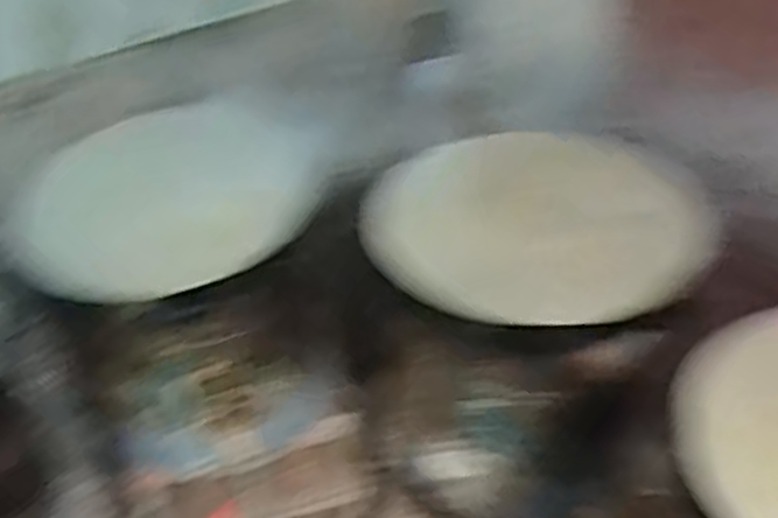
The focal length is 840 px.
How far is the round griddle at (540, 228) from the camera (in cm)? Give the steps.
Edges: (358, 228), (722, 230)
Physical size ≈ 44.2 cm
Apparent size = √((722 - 358)² + (230 - 228)²) = 364 px
Distance from the camera = focal length × physical size / apparent size = 840 × 44.2 / 364 = 102.0 cm
